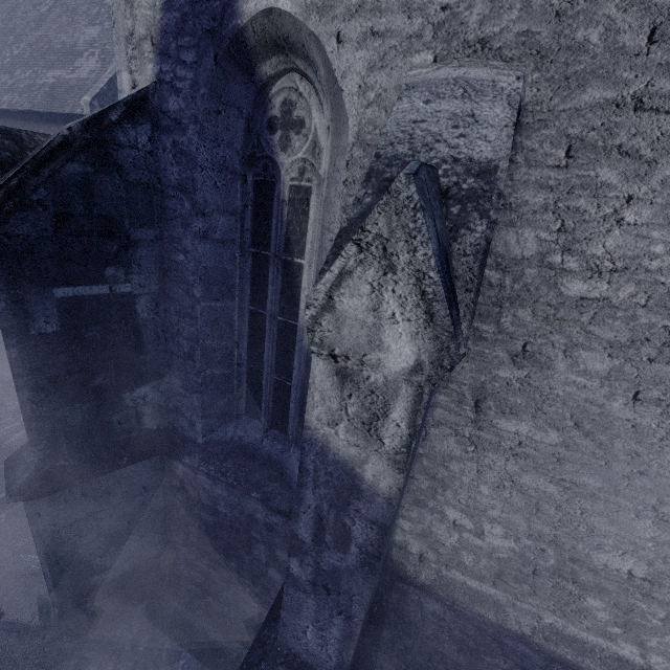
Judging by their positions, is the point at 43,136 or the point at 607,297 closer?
the point at 607,297

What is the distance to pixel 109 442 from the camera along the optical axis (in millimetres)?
3609

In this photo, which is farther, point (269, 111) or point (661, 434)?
point (269, 111)

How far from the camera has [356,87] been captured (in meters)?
2.14

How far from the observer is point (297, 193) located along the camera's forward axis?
110 inches

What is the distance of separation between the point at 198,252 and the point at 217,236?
23cm

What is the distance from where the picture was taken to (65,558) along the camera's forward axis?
12.1 feet

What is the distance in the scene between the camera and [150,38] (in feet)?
8.68

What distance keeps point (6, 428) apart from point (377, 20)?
9.13 metres

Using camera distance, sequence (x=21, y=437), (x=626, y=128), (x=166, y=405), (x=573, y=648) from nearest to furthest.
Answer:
1. (x=626, y=128)
2. (x=573, y=648)
3. (x=166, y=405)
4. (x=21, y=437)

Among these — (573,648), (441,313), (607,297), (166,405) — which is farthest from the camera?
(166,405)

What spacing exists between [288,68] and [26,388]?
3467mm

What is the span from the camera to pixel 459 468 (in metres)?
2.62

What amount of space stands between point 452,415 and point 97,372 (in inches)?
130

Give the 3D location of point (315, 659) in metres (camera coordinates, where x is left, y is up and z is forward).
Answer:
(0.12, -2.02, 2.09)

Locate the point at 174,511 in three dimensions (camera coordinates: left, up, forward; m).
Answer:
(2.04, -2.24, 4.25)

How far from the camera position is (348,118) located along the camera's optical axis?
221 cm

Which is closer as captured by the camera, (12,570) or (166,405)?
(166,405)

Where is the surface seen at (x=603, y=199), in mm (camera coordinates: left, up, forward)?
(-1444, 729, 1802)

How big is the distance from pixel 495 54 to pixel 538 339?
1.63m

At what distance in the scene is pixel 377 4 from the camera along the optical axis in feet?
6.45

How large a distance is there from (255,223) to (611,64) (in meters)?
2.56

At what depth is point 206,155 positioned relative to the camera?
110 inches
